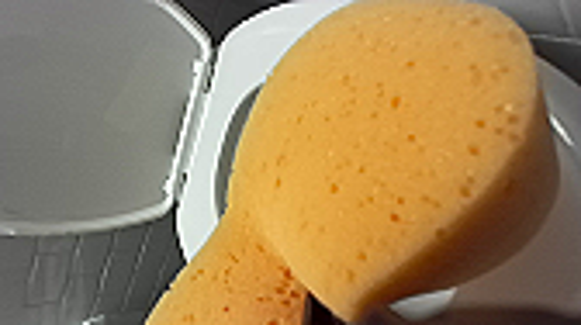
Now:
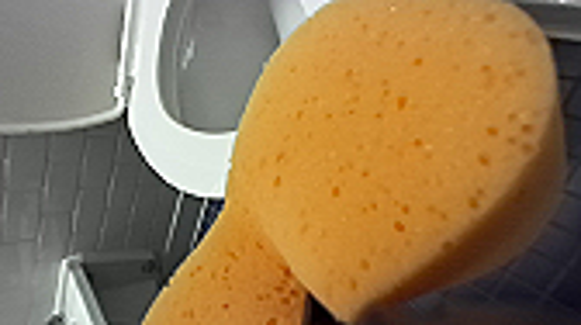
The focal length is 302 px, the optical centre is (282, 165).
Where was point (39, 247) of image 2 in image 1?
[63, 308]
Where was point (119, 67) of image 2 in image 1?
[174, 161]
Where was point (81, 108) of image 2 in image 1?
[127, 204]
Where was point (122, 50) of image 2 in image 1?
[180, 145]
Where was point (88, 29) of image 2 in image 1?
[147, 123]
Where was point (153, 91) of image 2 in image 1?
[209, 199]
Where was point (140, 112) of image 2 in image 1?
[190, 217]
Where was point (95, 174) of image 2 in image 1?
[129, 237]
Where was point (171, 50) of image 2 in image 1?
[233, 153]
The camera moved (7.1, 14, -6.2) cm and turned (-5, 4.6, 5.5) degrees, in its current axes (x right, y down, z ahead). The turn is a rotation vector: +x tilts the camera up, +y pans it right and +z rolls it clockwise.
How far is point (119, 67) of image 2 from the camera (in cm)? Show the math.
Match in image 1: (174, 161)
Lens distortion: small
With the camera's turn undone = (174, 161) rotated by (5, -4.6, -5.5) degrees = (144, 146)
Parallax in y = 146 - 67 = 79 px
Pixels from centre = 146 - 165 = -19 px
Depth = (focal length · move down - pixels from centre · move ahead) / parallax = (302 · 14 - (-19) · (-6.2)) / 79 = (4228 - 117.8) / 79 = 4110.2 / 79 = 52.0 cm
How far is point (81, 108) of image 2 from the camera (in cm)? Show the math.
Match in image 1: (127, 204)
Lens distortion: small
With the camera's turn undone = (127, 204) rotated by (5, -4.6, -5.5) degrees = (100, 195)
Parallax in y = 195 - 108 = 87 px
Pixels from centre = 195 - 165 = 30 px
Depth = (focal length · move down - pixels from centre · move ahead) / parallax = (302 · 14 - 30 · (-6.2)) / 87 = (4228 - (-186)) / 87 = 4414 / 87 = 50.7 cm
